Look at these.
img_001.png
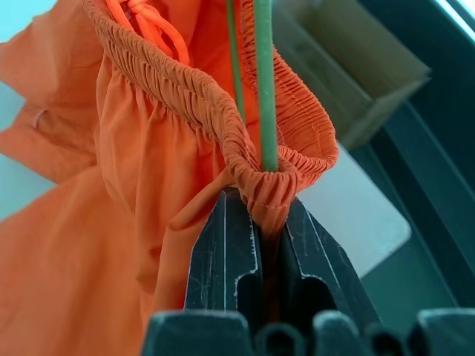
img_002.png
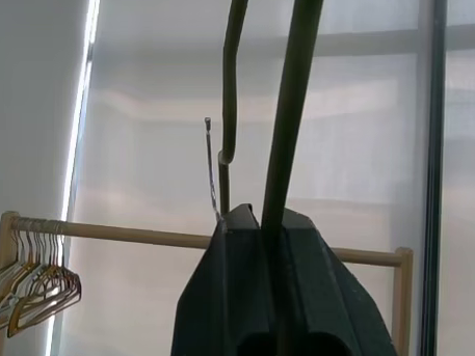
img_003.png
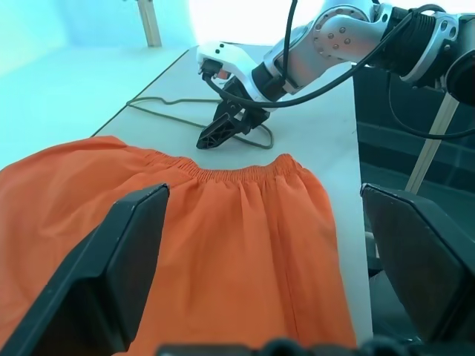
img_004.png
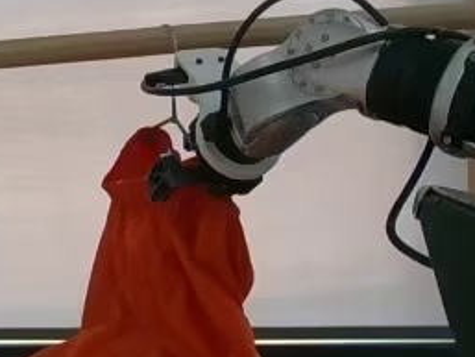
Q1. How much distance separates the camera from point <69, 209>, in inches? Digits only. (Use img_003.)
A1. 11.5

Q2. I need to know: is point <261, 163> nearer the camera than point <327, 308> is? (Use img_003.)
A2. No

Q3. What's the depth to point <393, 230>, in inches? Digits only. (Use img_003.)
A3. 3.3

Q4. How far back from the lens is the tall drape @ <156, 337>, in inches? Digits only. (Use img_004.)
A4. 25.6

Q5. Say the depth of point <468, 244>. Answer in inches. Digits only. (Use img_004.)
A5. 3.9

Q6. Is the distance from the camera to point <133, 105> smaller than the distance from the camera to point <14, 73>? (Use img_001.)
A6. Yes

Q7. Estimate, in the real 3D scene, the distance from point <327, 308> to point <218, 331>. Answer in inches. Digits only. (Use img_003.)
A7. 3.1

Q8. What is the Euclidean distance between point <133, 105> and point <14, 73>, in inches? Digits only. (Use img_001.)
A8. 6.7

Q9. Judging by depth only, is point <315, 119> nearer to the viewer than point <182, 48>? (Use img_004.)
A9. Yes

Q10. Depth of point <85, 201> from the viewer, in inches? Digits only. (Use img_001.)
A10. 8.8

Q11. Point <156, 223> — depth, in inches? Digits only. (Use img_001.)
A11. 4.8

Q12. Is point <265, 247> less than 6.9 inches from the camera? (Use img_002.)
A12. Yes

